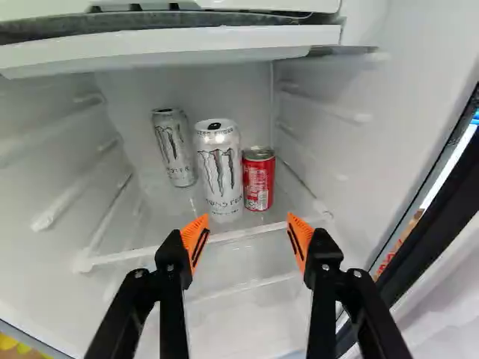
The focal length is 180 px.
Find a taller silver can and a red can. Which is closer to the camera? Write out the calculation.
Taller silver can: pixel (217, 134), depth ~ 22.2 cm
Red can: pixel (258, 158), depth ~ 27.0 cm
Comparison: 22.2 < 27.0
Closer to the camera: taller silver can
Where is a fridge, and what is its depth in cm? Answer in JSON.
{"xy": [360, 93], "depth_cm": 21.0}
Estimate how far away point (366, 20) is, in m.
0.17
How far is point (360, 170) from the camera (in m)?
0.23
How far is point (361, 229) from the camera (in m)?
0.24
